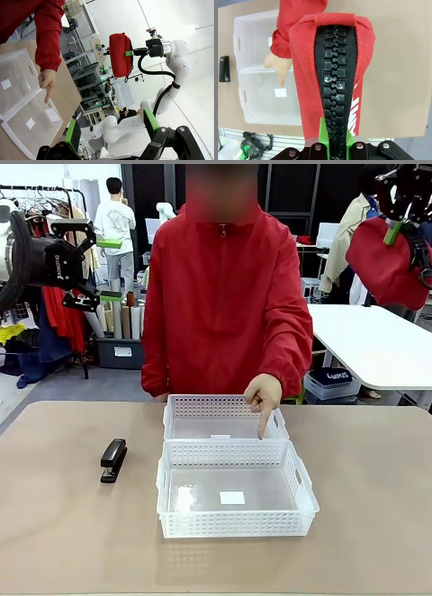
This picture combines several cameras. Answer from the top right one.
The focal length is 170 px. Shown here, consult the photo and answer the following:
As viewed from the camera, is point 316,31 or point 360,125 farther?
point 360,125

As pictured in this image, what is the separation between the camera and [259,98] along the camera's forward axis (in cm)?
70.4

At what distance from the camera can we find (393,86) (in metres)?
0.626

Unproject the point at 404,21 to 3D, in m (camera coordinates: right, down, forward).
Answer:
(0.296, -0.221, 0.572)

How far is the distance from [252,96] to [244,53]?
0.186 metres

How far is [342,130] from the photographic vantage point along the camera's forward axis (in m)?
0.105

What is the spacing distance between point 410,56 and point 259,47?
0.597 metres

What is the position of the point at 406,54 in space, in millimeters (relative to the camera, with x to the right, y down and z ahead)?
(306, -97, 596)

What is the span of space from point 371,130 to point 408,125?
15.7 centimetres

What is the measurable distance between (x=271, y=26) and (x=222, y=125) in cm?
57.0

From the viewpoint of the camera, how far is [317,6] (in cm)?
39.8

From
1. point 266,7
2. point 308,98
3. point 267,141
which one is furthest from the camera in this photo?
point 267,141

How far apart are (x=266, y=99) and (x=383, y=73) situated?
0.488m

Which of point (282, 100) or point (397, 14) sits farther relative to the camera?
point (282, 100)

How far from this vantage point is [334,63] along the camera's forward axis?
0.099 m

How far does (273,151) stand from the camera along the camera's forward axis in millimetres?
913

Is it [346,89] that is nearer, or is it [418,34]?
[346,89]

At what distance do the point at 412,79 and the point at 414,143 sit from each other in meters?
1.325

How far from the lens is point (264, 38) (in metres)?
0.649

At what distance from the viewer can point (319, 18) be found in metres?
0.105

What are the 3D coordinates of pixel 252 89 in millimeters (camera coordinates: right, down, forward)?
(-312, 39, 698)

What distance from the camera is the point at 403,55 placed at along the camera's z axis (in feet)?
1.962

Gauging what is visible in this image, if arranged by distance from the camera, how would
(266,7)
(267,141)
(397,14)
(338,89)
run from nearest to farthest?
(338,89) → (397,14) → (266,7) → (267,141)
